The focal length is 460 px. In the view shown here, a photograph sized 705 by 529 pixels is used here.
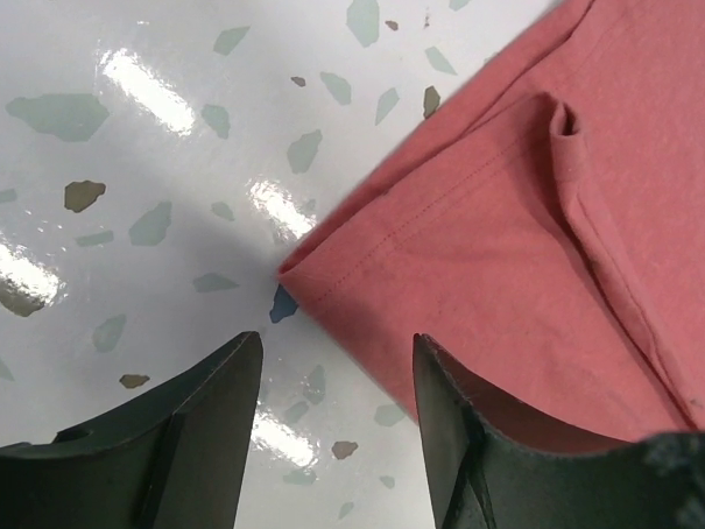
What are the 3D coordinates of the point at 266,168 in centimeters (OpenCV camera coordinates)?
(-3.0, -3.3, 15.9)

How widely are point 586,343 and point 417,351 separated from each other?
0.132 m

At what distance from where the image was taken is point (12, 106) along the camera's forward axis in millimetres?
132

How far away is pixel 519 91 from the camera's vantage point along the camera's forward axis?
186 millimetres

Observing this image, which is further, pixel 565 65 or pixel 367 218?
pixel 565 65

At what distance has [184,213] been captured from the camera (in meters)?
0.152

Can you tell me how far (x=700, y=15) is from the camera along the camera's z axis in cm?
21.8

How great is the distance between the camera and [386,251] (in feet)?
0.576

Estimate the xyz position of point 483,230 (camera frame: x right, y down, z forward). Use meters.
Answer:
(0.055, -0.014, 0.190)

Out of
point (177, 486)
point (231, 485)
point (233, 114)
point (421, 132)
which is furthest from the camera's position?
point (421, 132)

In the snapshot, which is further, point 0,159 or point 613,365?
point 613,365

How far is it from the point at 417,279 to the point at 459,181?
0.042m

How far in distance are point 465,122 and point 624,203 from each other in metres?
0.099

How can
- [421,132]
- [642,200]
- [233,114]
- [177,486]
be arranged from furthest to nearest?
1. [642,200]
2. [421,132]
3. [233,114]
4. [177,486]

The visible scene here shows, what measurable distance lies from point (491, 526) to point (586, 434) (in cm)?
2.2

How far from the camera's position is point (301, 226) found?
0.165m

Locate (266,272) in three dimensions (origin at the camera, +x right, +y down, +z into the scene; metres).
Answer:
(-0.031, 0.003, 0.164)

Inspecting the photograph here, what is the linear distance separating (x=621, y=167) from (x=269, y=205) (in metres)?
0.169

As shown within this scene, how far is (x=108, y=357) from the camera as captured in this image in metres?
0.150

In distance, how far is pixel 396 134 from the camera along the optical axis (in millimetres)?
173

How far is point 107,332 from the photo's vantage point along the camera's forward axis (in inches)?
5.85

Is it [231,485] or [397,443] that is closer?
[231,485]

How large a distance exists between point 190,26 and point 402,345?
13.7 cm
